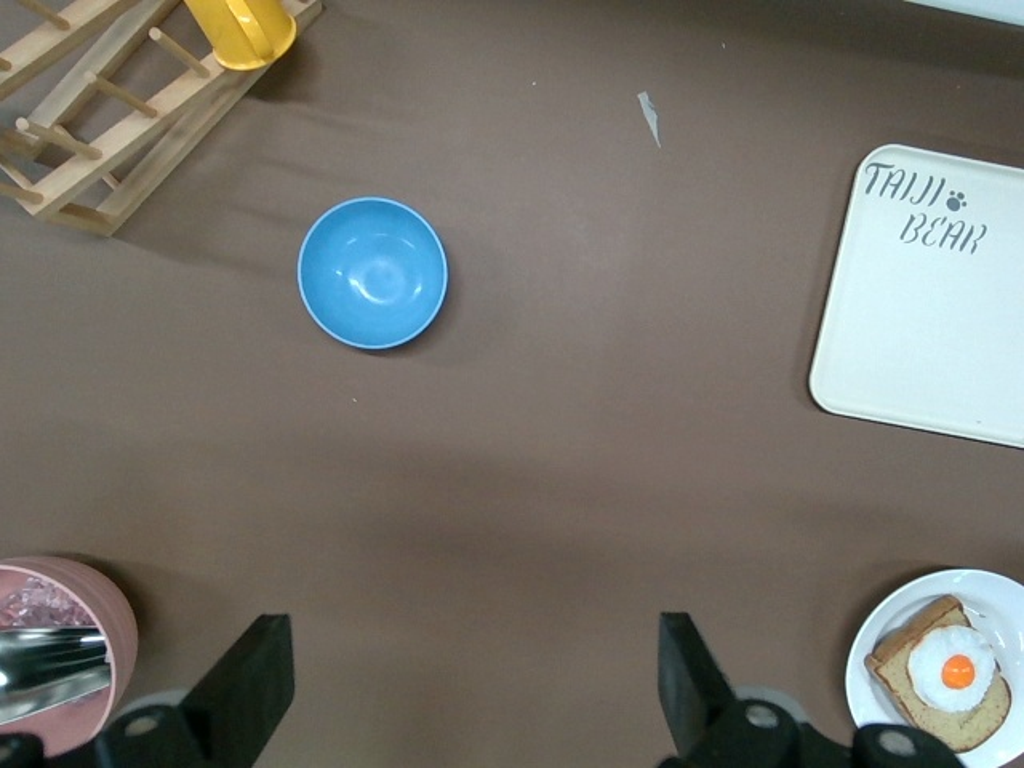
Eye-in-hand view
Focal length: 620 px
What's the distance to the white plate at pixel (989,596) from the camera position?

The depth is 61.9 cm.

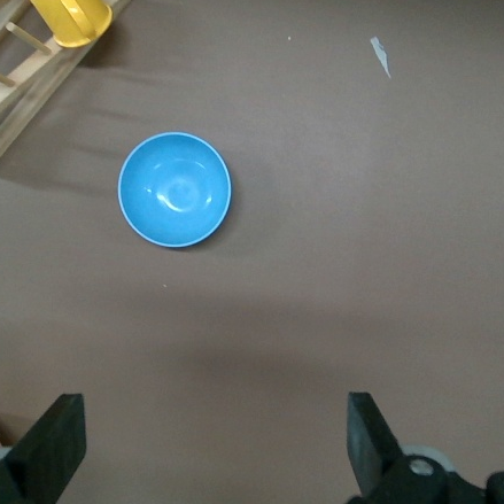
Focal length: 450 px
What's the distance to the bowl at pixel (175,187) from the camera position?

The depth is 55.7 cm.

